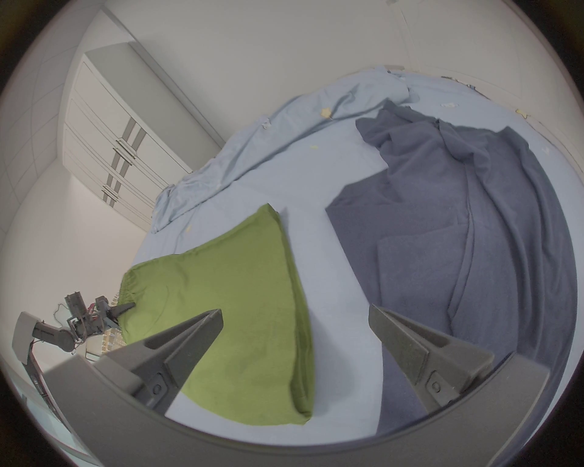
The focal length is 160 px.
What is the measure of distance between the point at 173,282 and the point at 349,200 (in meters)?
0.382

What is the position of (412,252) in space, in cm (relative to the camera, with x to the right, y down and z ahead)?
(10.7, 1.6, 11.7)

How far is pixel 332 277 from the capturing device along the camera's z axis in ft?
0.518

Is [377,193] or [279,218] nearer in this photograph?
[377,193]

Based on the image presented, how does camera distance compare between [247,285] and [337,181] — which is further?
[337,181]

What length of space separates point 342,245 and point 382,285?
62 mm

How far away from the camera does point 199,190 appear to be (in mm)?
534

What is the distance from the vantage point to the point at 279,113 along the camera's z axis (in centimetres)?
44.7

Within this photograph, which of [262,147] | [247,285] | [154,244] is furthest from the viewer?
[154,244]

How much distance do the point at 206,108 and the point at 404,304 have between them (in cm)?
172.8

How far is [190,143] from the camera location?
1.049 meters

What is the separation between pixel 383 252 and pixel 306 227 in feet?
0.352

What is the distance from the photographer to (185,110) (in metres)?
1.018

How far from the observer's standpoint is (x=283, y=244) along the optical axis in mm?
208

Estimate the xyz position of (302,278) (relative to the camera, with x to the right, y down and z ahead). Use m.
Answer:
(0.013, 0.051, 0.174)

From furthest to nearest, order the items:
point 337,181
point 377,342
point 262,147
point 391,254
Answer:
point 262,147 > point 337,181 > point 391,254 > point 377,342

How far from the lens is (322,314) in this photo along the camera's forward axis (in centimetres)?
14.1

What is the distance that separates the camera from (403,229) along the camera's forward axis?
132 millimetres

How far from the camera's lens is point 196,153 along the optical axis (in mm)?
1101

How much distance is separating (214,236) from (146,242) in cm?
94.8

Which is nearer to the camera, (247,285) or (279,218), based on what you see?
(247,285)

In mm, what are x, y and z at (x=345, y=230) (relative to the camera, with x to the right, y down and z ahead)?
(62, -4, 175)

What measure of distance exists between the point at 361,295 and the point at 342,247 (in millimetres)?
55
